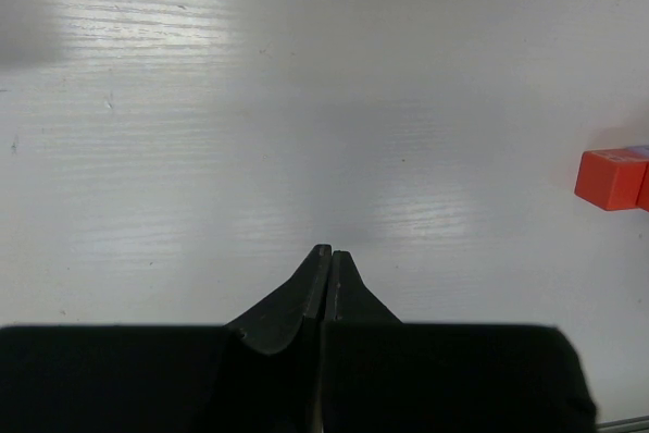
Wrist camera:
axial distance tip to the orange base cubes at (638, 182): 9.1 centimeters
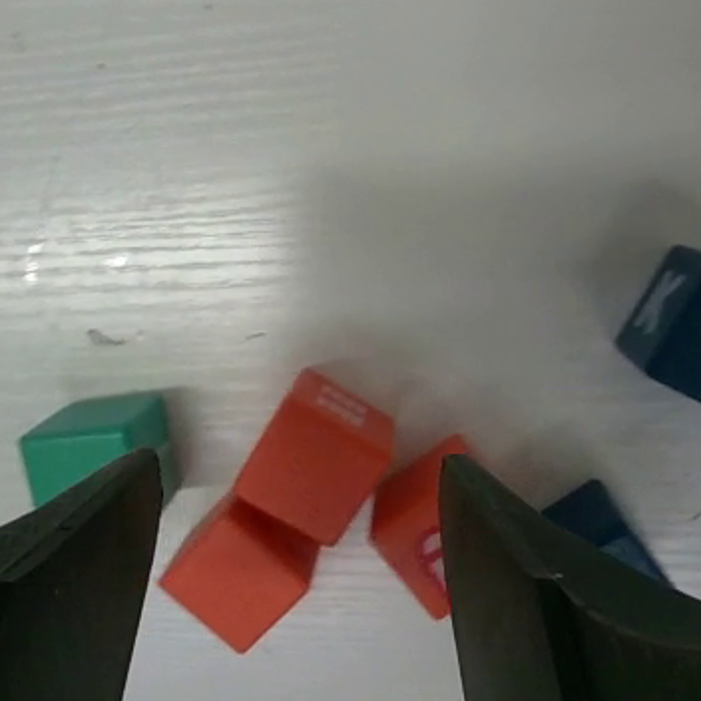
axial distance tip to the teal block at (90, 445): 2.8 centimeters
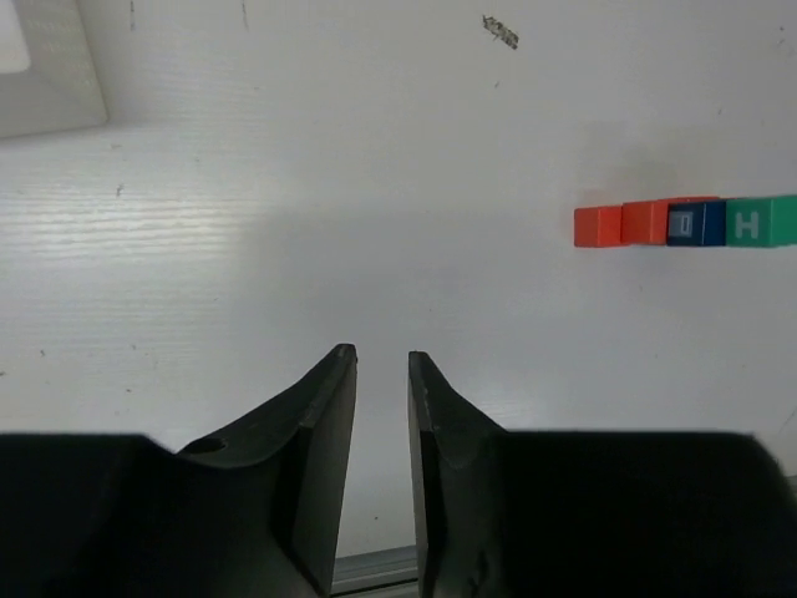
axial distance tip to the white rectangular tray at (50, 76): 13.1 centimeters
